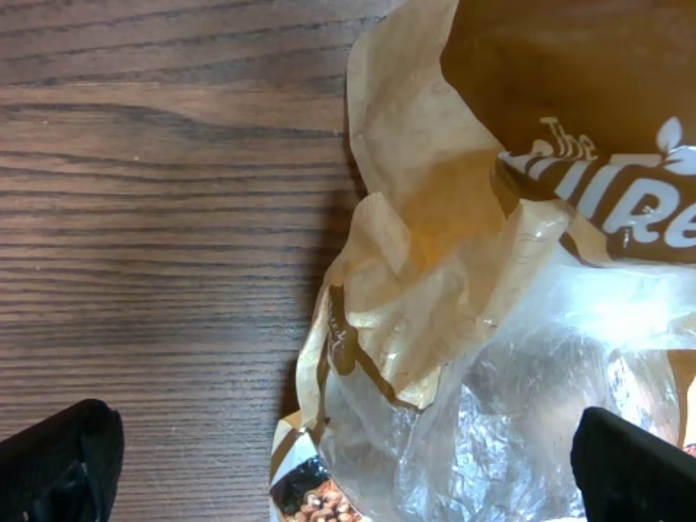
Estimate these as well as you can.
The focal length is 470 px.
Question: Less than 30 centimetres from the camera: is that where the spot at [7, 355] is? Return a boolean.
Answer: true

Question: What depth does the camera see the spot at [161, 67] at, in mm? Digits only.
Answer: 128

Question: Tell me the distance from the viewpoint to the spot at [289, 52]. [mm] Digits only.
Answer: 129

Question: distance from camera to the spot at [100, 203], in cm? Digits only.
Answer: 14.0

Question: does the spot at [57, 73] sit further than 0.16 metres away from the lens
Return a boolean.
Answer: false

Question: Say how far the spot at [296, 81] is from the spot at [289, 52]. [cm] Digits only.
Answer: 0.8

